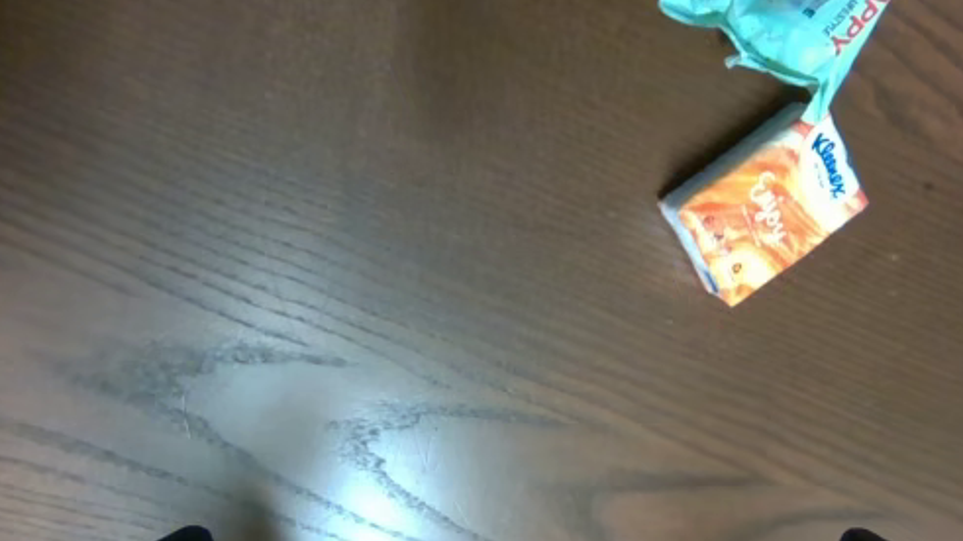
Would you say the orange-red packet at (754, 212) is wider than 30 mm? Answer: yes
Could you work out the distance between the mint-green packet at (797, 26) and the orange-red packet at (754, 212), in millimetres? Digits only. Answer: 69
